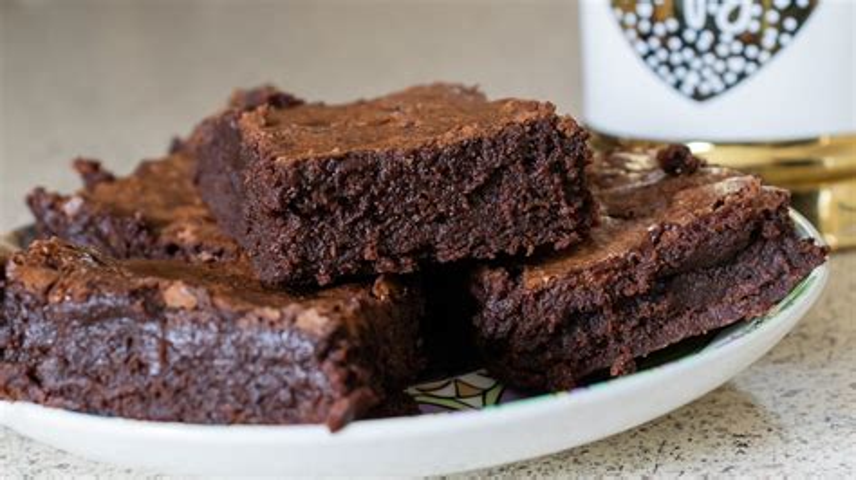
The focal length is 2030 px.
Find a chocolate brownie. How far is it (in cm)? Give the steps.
Pixel: (394, 183)
Opposite edges: (203, 190), (582, 175)
Span in pixels = sqrt((582 - 203)^2 + (190 - 175)^2) = 379 px
Physical span: about 6.8 cm
Depth = focal length * physical span / span in pixels = 2030 * 6.8 / 379 = 36.4 cm
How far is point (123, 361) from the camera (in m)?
0.329
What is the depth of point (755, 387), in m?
0.370
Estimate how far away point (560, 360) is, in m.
0.360
